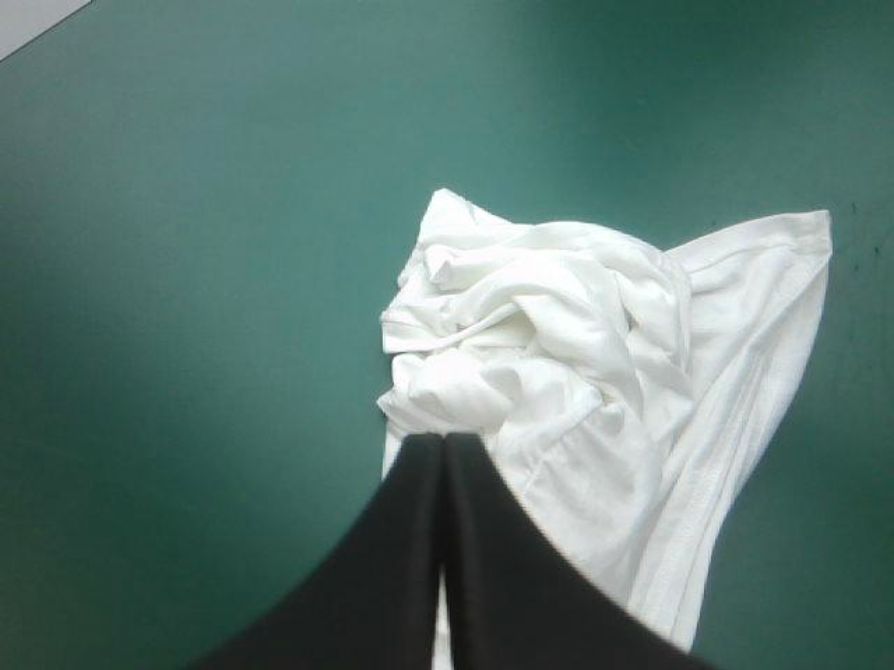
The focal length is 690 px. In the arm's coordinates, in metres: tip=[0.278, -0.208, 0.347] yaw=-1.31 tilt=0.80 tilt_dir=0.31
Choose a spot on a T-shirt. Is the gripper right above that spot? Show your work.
T-shirt: at (559, 349)
Where the gripper would land: (478, 576)
Error right in the picture ≈ 0.055 m
Error up in the picture ≈ 0.123 m
Picture right, in the arm's axes = (cos(yaw), sin(yaw)) = (cos(-1.31), sin(-1.31)) = (0.258, -0.966)
Picture up, in the arm's axes = (-sin(yaw), cos(yaw)) = (0.966, 0.258)
Move = error right * picture right + error up * picture up = 0.055 * (0.258, -0.966) + 0.123 * (0.966, 0.258) = (0.133, -0.021) m
Target = tip + move = (0.278, -0.208) + (0.133, -0.021) = (0.411, -0.229) m
Length of the move = sqrt(0.133^2 + (-0.021)^2) = 0.135 m
Lined up (within 0.02 m)? 0.135 >= 0.02, so no
